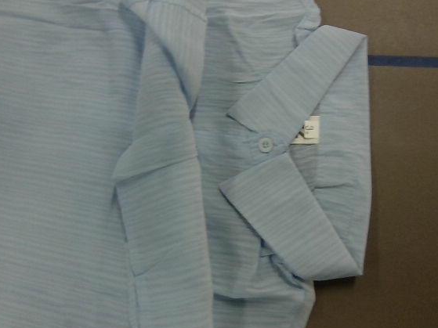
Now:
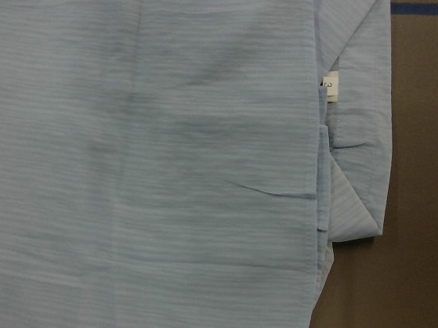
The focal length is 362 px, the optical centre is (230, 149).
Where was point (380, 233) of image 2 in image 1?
[360, 273]
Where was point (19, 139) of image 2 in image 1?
[17, 172]
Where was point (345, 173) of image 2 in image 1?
[326, 212]
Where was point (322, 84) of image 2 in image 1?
[304, 127]
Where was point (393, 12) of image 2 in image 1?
[371, 64]
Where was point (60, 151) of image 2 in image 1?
[54, 184]
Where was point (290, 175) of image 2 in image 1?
[272, 213]
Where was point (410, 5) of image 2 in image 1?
[387, 58]
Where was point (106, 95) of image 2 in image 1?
[102, 133]
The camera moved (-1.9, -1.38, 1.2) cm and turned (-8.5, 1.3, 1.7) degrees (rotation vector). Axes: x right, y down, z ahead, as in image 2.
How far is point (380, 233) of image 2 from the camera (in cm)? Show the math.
Same point in image 1: (360, 273)
Lens distortion: small
With the camera's turn undone = (360, 273) rotated by (8.5, -1.3, -1.7) degrees = (349, 211)
Parallax in x = 349 - 380 = -31 px
Pixels from centre = 349 - 230 = 119 px
Depth = (focal length * move right - pixels from centre * move ahead) / parallax = (362 * (-1.9) - 119 * 1.2) / (-31) = (-687.8 - 142.8) / (-31) = -830.6 / (-31) = 26.8 cm
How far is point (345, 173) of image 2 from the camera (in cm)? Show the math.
Same point in image 1: (326, 212)
Lens distortion: small
With the camera's turn undone = (326, 212) rotated by (8.5, -1.3, -1.7) degrees = (317, 155)
Parallax in x = 317 - 345 = -28 px
Pixels from centre = 317 - 230 = 87 px
Depth = (focal length * move right - pixels from centre * move ahead) / parallax = (362 * (-1.9) - 87 * 1.2) / (-28) = (-687.8 - 104.4) / (-28) = -792.2 / (-28) = 28.3 cm
